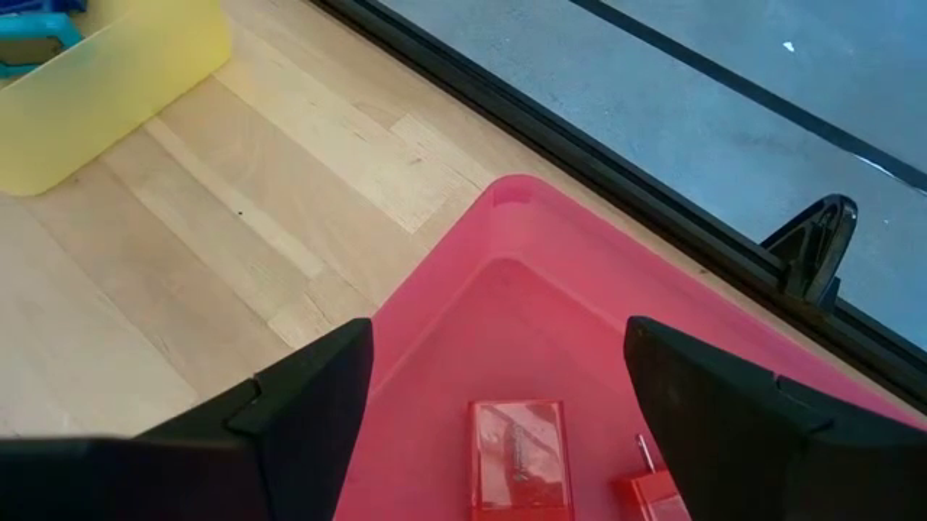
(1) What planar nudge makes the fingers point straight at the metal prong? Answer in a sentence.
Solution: Jog 84 mm right and 124 mm down.
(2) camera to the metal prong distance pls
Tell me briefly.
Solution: Depth: 233 mm.
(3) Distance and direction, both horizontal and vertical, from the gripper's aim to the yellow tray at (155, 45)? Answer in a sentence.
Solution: Shift 198 mm left and 78 mm up.
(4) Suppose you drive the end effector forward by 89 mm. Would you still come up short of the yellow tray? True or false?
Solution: True.
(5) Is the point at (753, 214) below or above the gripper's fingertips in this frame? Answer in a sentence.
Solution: The point at (753, 214) appears above the gripper's fingertips in the frame.
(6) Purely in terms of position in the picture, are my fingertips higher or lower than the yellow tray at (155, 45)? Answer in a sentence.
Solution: The fingertips are lower in the picture.
